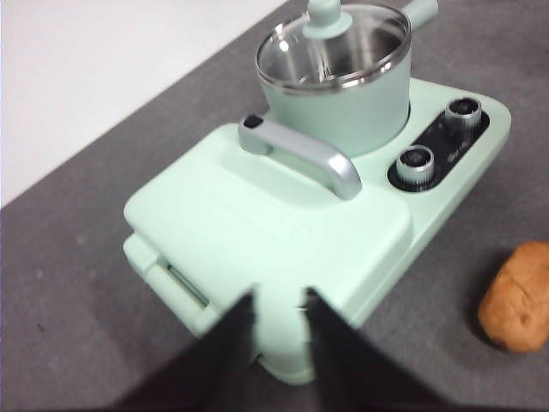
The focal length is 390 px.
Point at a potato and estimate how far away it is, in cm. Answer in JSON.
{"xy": [516, 296], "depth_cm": 28.3}
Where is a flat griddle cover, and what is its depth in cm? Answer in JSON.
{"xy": [258, 233], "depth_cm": 33.3}
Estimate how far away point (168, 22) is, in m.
0.69
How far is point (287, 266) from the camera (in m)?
0.30
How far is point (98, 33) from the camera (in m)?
0.62
